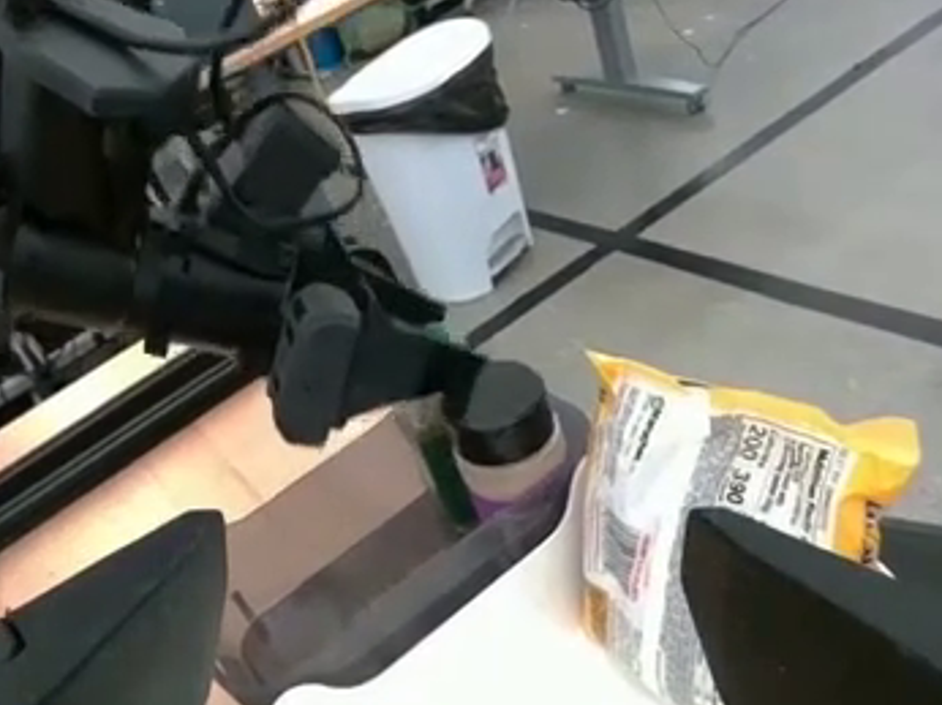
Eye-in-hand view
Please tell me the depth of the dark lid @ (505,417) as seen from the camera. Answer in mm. The camera is 372 millimeters from the dark lid @ (505,417).
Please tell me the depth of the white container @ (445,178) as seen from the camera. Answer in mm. The camera is 2192 millimeters from the white container @ (445,178).
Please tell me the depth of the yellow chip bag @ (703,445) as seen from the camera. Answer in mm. The camera is 307 millimeters from the yellow chip bag @ (703,445).
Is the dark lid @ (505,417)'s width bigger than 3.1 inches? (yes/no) No
